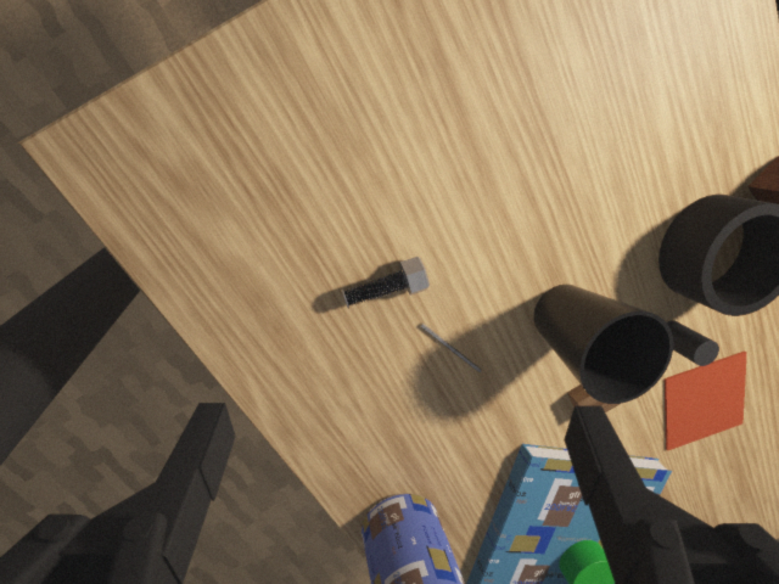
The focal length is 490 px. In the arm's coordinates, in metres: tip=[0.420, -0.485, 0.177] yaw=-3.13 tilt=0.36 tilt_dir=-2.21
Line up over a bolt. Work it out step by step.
Bolt: at (394, 281)
Going straight down, the gripper lands at: (319, 212)
Offset right in the picture ≈ 0.051 m
Offset up in the picture ≈ -0.052 m
Picture right, in the arm's axes = (cos(yaw), sin(yaw)) = (cos(-3.13), sin(-3.13)) = (-1.000, -0.012)
Picture up, in the arm's axes = (-sin(yaw), cos(yaw)) = (0.012, -1.000)
Move = offset right × picture right + offset up × picture up = 0.051 × (-1.000, -0.012) + (-0.052) × (0.012, -1.000) = (-0.052, 0.051) m
New position = tip + move = (0.420, -0.485) + (-0.052, 0.051) = (0.368, -0.434) m
Length of the move = √((-0.052)² + 0.051²) = 0.073 m
Lined up to begin with (within 0.02 m)? 0.073 ≥ 0.02, so no
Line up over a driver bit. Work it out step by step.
Driver bit: at (450, 347)
Going straight down, the gripper lands at: (319, 212)
Offset right in the picture ≈ 0.103 m
Offset up in the picture ≈ -0.118 m
Picture right, in the arm's axes = (cos(yaw), sin(yaw)) = (cos(-3.13), sin(-3.13)) = (-1.000, -0.012)
Picture up, in the arm's axes = (-sin(yaw), cos(yaw)) = (0.012, -1.000)
Move = offset right × picture right + offset up × picture up = 0.103 × (-1.000, -0.012) + (-0.118) × (0.012, -1.000) = (-0.104, 0.117) m
New position = tip + move = (0.420, -0.485) + (-0.104, 0.117) = (0.316, -0.368) m
Length of the move = √((-0.104)² + 0.117²) = 0.157 m
Lined up to begin with (within 0.02 m)? 0.157 ≥ 0.02, so no
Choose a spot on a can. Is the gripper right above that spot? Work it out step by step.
Can: at (408, 543)
Going straight down, the gripper lands at: (319, 212)
Offset right in the picture ≈ 0.054 m
Offset up in the picture ≈ -0.265 m
Picture right, in the arm's axes = (cos(yaw), sin(yaw)) = (cos(-3.13), sin(-3.13)) = (-1.000, -0.012)
Picture up, in the arm's axes = (-sin(yaw), cos(yaw)) = (0.012, -1.000)
Move = offset right × picture right + offset up × picture up = 0.054 × (-1.000, -0.012) + (-0.265) × (0.012, -1.000) = (-0.057, 0.264) m
New position = tip + move = (0.420, -0.485) + (-0.057, 0.264) = (0.363, -0.221) m
Length of the move = √((-0.057)² + 0.264²) = 0.270 m
Lined up (within 0.02 m)? 0.270 ≥ 0.02, so no
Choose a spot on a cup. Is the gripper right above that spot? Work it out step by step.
Cup: at (614, 352)
Going straight down, the gripper lands at: (319, 212)
Offset right in the picture ≈ 0.225 m
Offset up in the picture ≈ -0.114 m
Picture right, in the arm's axes = (cos(yaw), sin(yaw)) = (cos(-3.13), sin(-3.13)) = (-1.000, -0.012)
Picture up, in the arm's axes = (-sin(yaw), cos(yaw)) = (0.012, -1.000)
Move = offset right × picture right + offset up × picture up = 0.225 × (-1.000, -0.012) + (-0.114) × (0.012, -1.000) = (-0.226, 0.111) m
New position = tip + move = (0.420, -0.485) + (-0.226, 0.111) = (0.194, -0.374) m
Length of the move = √((-0.226)² + 0.111²) = 0.252 m
Lined up (within 0.02 m)? 0.252 ≥ 0.02, so no
